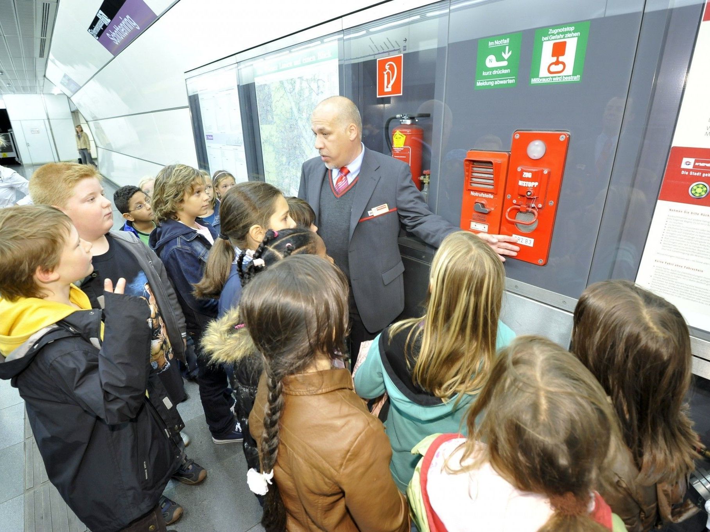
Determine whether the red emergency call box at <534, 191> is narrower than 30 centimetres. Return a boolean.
True
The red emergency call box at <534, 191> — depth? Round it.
I'd say 150 centimetres.
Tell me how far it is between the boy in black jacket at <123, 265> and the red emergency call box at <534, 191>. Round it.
The distance is about 146 centimetres.
